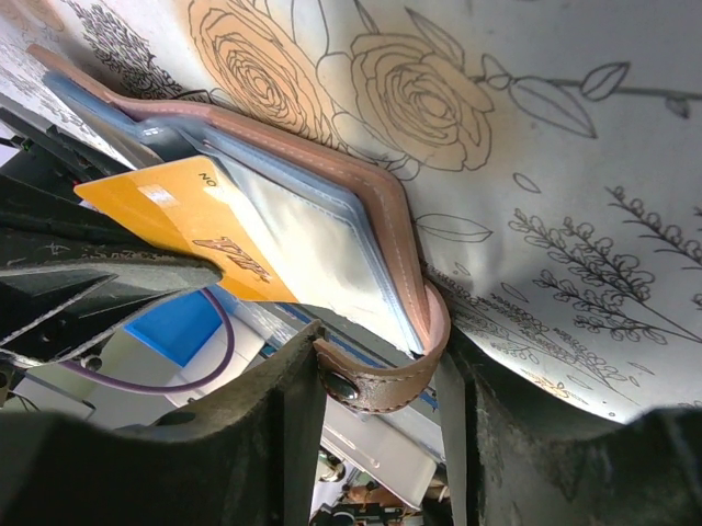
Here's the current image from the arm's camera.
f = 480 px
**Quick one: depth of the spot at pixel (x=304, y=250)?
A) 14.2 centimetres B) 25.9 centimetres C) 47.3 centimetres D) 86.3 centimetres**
A

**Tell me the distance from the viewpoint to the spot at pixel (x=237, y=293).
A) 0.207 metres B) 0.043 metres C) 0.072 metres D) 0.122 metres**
A

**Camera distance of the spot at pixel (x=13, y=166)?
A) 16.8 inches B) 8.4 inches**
A

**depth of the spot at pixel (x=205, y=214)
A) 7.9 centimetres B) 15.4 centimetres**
B

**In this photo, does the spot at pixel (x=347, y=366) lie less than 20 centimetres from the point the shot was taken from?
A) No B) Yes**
B

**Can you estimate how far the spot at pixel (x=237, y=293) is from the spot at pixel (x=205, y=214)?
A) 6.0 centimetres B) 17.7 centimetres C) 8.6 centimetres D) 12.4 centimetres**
A

